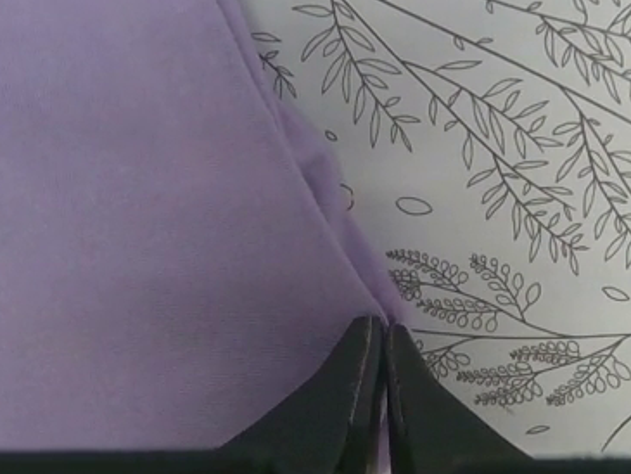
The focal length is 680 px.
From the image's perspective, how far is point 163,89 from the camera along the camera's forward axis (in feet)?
0.513

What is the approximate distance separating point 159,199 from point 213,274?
21mm

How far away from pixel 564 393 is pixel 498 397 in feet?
0.048

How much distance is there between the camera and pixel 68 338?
174 millimetres

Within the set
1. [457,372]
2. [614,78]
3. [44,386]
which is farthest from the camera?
[44,386]

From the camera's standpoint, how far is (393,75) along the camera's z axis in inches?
5.72

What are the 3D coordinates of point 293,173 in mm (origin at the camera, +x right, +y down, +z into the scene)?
(-5, -14, 153)

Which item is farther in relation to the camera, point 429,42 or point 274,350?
point 274,350

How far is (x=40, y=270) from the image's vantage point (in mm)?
172

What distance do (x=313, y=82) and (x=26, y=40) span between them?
0.067 metres

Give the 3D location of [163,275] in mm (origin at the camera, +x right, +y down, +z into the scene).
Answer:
(-35, 9, 164)

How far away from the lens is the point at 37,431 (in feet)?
0.596

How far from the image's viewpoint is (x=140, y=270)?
16.5 centimetres

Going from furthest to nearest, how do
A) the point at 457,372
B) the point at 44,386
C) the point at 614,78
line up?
1. the point at 44,386
2. the point at 457,372
3. the point at 614,78

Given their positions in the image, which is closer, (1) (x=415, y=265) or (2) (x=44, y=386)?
(1) (x=415, y=265)

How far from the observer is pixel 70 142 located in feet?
0.538

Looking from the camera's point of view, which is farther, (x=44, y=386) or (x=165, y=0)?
(x=44, y=386)

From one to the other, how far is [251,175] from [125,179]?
0.099 feet

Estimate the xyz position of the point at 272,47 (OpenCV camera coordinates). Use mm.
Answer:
(-9, -42, 152)

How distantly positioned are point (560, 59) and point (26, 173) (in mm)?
124

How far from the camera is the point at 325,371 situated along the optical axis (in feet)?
0.362

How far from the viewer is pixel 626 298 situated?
0.138m

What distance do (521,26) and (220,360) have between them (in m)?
0.102
